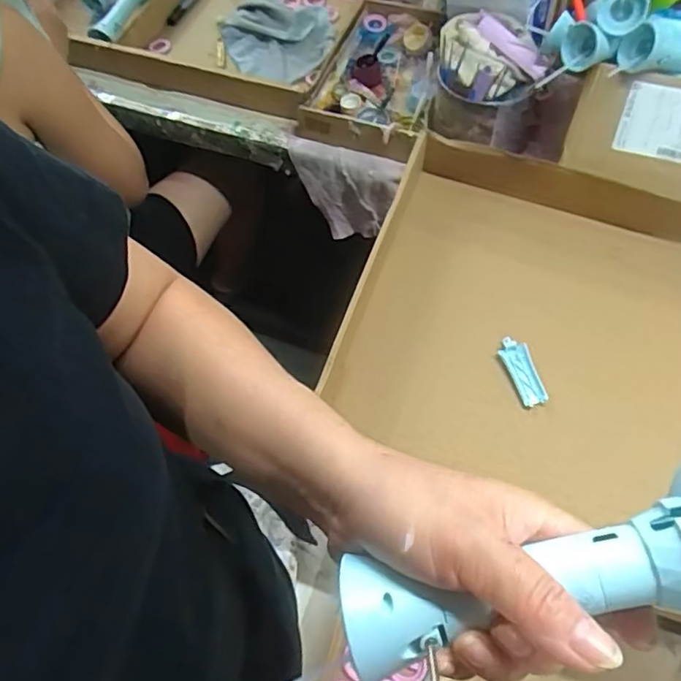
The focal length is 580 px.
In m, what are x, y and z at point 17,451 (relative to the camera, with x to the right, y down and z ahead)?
(-0.105, 0.036, 0.188)

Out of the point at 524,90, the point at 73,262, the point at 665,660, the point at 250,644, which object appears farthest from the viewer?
the point at 524,90

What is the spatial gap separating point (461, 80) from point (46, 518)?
725mm

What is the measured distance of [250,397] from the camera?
297 mm

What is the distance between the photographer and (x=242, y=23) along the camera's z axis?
996mm

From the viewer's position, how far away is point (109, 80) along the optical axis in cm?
96.4

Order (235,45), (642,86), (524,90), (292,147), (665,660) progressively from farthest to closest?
(235,45), (292,147), (524,90), (642,86), (665,660)

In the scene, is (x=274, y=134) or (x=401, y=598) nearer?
(x=401, y=598)

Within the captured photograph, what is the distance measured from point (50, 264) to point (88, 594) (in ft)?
0.417

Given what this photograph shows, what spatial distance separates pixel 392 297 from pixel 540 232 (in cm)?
18.3

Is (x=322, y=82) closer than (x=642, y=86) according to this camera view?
No

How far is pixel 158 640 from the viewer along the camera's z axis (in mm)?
273

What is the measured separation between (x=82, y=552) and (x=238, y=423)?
105 mm

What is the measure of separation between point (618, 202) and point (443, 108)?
29.6 centimetres

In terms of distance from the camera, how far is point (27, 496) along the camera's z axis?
0.188m

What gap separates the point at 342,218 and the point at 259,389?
2.241 feet

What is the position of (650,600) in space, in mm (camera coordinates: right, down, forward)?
(116, 98, 216)

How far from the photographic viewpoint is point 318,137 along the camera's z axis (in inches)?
34.18

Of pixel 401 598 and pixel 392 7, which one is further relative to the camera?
pixel 392 7

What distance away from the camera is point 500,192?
655 millimetres

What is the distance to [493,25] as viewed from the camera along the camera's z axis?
0.762m

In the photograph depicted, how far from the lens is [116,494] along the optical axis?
0.729 feet

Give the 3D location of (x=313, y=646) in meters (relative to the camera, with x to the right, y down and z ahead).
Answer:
(-0.026, 0.293, 0.552)
